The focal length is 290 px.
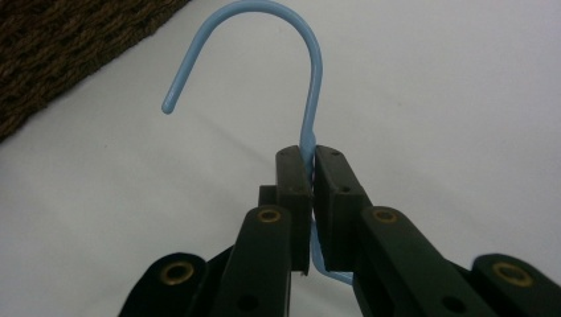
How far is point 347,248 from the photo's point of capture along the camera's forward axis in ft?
0.255

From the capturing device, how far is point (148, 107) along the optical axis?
211 mm

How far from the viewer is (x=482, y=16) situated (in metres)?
0.220

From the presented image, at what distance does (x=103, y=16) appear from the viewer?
0.668 ft

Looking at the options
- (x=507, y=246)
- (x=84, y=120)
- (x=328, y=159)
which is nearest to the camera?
(x=328, y=159)

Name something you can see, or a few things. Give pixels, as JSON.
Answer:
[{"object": "hook", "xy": [316, 61]}]

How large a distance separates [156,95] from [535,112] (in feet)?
0.859

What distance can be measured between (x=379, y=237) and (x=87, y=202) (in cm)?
19.2

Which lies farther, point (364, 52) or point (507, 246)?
point (364, 52)

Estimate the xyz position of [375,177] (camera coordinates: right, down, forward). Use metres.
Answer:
(0.060, 0.012, 0.179)

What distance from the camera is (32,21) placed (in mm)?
177

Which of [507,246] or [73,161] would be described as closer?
[507,246]

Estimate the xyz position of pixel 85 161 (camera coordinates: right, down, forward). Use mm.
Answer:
(-134, 2, 197)

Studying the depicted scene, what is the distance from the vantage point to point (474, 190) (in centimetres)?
17.1

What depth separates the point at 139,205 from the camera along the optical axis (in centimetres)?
18.3

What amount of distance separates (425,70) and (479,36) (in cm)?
5.4

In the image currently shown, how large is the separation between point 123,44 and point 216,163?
12.9 cm

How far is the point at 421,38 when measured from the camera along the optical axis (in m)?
0.216
